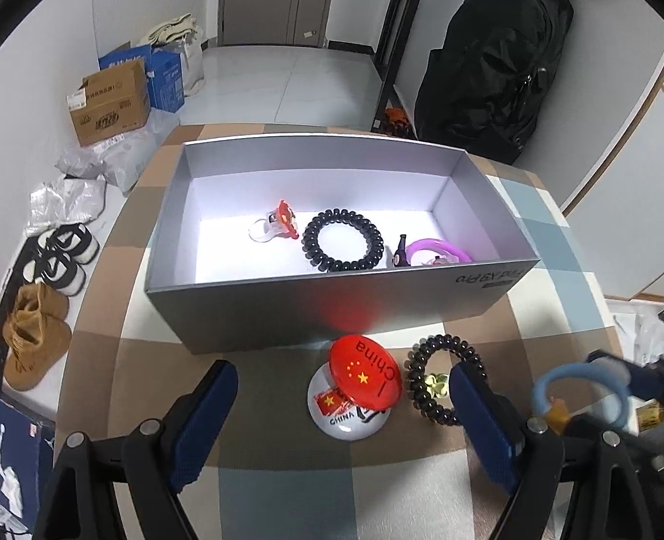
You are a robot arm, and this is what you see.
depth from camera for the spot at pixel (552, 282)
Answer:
8.1 inches.
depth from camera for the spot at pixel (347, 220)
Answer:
7.8 inches.
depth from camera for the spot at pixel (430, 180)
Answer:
7.8 inches.
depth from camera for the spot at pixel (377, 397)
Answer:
4.9 inches.
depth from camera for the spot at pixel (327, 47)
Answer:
71.6 inches.
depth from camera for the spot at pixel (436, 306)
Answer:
5.7 inches.
